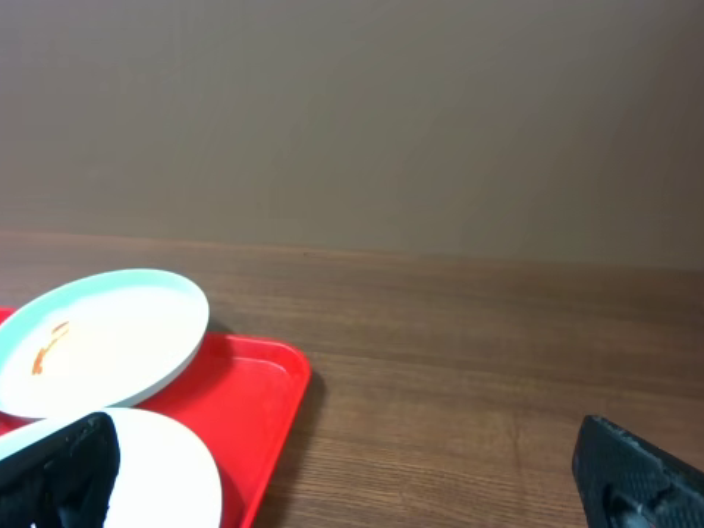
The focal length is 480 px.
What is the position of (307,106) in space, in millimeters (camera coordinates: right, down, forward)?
(-53, -185, 556)

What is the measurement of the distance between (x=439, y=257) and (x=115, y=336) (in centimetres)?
38.0

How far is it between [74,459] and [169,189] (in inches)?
23.62

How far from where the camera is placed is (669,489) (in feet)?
0.226

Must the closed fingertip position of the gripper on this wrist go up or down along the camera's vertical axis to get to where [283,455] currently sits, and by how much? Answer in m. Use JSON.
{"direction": "down", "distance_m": 0.096}

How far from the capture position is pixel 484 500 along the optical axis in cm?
29.2

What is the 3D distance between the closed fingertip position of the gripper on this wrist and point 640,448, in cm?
5.1

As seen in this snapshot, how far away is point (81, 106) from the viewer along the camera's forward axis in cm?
59.7

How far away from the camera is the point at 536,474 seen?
31.1 centimetres

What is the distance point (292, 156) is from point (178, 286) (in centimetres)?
22.0

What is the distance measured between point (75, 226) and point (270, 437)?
51.4cm

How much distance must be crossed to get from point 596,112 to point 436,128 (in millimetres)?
171

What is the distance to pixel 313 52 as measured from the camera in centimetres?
52.9

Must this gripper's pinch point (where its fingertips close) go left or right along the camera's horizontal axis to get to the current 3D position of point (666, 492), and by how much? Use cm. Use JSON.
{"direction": "right", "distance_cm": 4.7}

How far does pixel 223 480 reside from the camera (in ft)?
0.994

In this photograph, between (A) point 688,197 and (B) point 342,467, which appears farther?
(A) point 688,197

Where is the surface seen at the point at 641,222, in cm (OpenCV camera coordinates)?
(33.9, -4.9, 55.7)

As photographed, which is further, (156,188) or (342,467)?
(156,188)

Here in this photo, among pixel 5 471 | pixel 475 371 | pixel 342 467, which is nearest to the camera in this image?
pixel 5 471

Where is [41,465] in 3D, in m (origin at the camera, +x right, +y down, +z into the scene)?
(-0.047, 0.031, 0.071)

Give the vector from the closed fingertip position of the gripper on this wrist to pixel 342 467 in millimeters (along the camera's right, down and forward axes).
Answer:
(-5, 100, 220)

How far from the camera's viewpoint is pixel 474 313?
49.1cm

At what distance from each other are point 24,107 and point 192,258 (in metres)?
0.301

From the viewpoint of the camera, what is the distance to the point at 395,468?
31.4cm

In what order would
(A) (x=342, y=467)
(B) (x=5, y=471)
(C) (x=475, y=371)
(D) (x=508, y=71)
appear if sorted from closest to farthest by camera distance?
(B) (x=5, y=471) → (A) (x=342, y=467) → (C) (x=475, y=371) → (D) (x=508, y=71)

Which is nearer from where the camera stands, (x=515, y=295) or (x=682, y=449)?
(x=682, y=449)

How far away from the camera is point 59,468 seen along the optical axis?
0.075 metres
